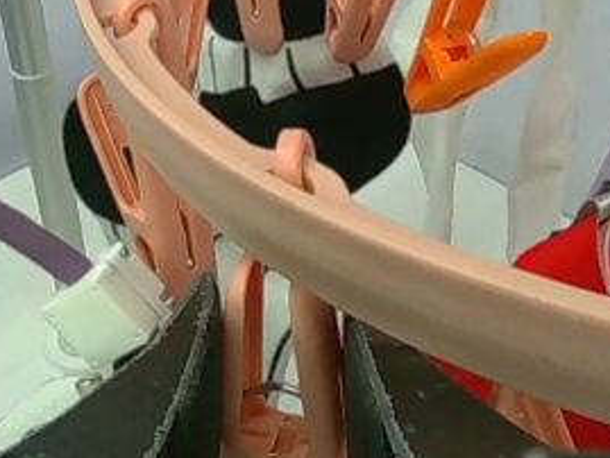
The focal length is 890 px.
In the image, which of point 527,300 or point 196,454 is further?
point 527,300

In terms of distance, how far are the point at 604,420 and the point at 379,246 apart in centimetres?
3.3

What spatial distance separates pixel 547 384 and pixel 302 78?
0.187m

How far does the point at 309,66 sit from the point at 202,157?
0.158 metres

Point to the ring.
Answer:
[484, 286]

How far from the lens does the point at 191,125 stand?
0.129 m

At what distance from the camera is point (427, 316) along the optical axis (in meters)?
0.110

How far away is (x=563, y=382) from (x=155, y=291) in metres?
0.098

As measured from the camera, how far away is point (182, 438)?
85 mm

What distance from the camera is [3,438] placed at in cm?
59.6

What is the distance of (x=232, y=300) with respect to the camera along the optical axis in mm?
129

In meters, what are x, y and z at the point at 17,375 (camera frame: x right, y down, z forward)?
(-0.206, 0.104, 0.637)

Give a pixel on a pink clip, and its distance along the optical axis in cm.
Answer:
[282, 445], 13.6 cm

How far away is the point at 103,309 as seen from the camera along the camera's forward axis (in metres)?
0.179

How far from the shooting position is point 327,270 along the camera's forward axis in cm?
11.6

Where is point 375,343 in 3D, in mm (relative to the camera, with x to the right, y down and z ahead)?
(9, 14, 113)

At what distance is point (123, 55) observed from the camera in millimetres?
148

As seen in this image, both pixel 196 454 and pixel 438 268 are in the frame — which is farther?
pixel 438 268
